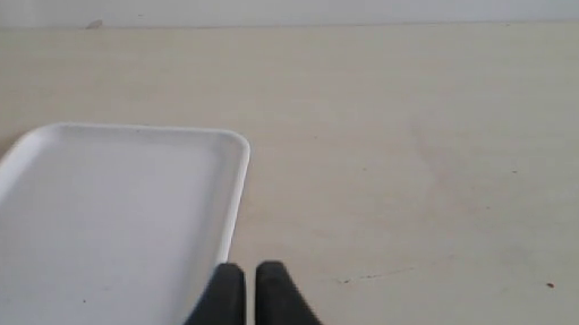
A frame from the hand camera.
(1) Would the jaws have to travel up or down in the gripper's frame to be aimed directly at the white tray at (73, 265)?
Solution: down
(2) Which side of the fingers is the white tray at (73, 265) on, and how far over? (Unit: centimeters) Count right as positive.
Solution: -11.8
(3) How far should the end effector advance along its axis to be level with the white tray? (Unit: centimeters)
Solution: 22.4
